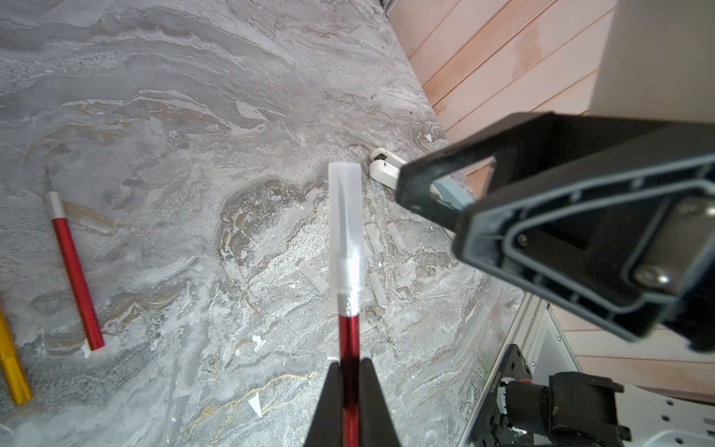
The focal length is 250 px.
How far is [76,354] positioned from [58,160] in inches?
5.51

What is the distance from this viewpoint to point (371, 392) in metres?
0.075

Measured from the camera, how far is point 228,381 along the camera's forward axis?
0.218 meters

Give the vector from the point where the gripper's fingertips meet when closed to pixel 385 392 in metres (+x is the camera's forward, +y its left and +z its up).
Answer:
(0.202, -0.041, -0.132)

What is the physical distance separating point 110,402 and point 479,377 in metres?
0.444

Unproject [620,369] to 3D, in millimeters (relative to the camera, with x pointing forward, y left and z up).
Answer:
(548, -594, -289)

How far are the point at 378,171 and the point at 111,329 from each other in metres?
0.320

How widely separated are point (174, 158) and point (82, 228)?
0.088 metres

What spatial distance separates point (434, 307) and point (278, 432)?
0.254 metres

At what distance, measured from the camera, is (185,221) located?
23.2cm

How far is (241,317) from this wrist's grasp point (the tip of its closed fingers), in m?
0.177

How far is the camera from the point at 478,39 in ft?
1.665

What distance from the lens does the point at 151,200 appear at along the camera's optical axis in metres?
0.223

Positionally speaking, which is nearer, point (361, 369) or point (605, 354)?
point (361, 369)

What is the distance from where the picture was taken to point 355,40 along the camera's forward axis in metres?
0.459

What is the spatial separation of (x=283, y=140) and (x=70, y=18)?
204mm

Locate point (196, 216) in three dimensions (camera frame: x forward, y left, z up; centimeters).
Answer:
(23.9, 14.7, 1.1)

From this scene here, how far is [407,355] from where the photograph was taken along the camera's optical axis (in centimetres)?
32.9

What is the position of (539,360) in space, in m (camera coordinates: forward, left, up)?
(0.503, -0.380, -0.249)

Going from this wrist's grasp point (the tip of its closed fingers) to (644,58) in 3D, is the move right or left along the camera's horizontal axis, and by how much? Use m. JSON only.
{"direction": "right", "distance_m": 0.101}

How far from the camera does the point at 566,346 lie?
1.921 feet

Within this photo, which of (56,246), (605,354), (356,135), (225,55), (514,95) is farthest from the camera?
(605,354)

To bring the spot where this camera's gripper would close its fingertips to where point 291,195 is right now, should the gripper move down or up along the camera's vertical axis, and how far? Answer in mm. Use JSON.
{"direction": "up", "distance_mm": 87}

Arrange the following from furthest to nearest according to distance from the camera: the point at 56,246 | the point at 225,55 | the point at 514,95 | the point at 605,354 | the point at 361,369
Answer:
the point at 605,354, the point at 514,95, the point at 225,55, the point at 56,246, the point at 361,369

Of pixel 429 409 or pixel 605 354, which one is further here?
pixel 605 354

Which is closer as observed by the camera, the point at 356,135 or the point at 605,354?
the point at 356,135

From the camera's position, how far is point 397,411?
0.299m
